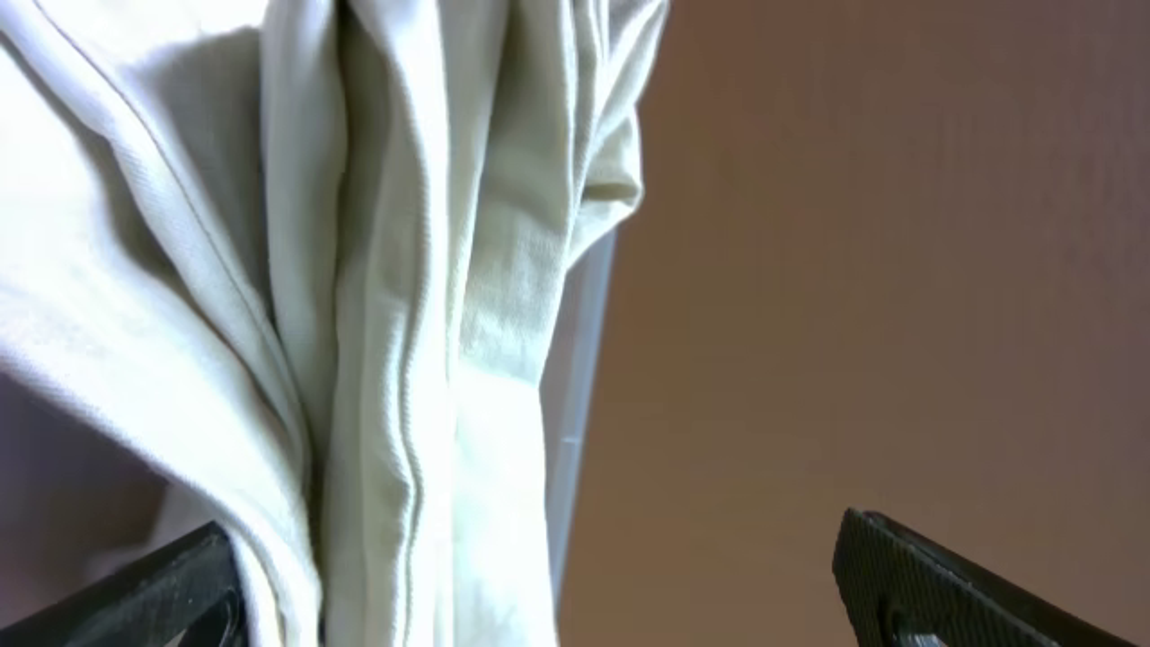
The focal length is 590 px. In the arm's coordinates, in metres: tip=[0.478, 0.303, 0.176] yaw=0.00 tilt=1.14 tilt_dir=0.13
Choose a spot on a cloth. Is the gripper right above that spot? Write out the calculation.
Cloth: at (317, 178)
Where the gripper would land: (358, 469)
Error right in the image ~ 0.008 m (measured in the arm's xy plane; from this camera angle, the point appears left of the landing spot)
Error up in the image ~ 0.055 m
Image right, in the arm's axes = (cos(yaw), sin(yaw)) = (cos(0.00), sin(0.00)) = (1.000, 0.000)
Image up, in the arm's axes = (-sin(yaw), cos(yaw)) = (0.000, 1.000)
Move = error right * image right + error up * image up = 0.008 * (1.000, 0.000) + 0.055 * (0.000, 1.000) = (0.008, 0.055) m
Target = tip + move = (0.478, 0.303) + (0.008, 0.055) = (0.486, 0.358) m
Length of the move = sqrt(0.008**2 + 0.055**2) = 0.056 m
Lined up (within 0.02 m)? 0.056 >= 0.02, so no
